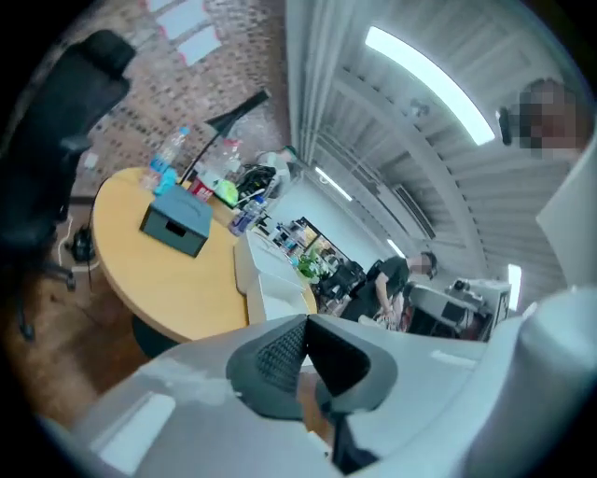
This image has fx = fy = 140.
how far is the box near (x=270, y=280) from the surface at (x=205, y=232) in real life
Approximately 19.9cm
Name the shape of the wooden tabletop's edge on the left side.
Rounded, curved
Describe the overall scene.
This is a tilted, wide-angle view of an indoor workspace with a brick wall, a pale corrugated ceiling and a wooden-topped table holding bottles, boxes and other clutter. A black office chair stands at the left, and people are visible on the right side, with faces blurred out. A dark two-jawed gripper on a light-coloured body fills the bottom of the frame.
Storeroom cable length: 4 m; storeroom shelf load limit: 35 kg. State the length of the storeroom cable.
4 m
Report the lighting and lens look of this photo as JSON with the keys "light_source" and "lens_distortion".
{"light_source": "bright ceiling strip lights", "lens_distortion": "strong fisheye"}
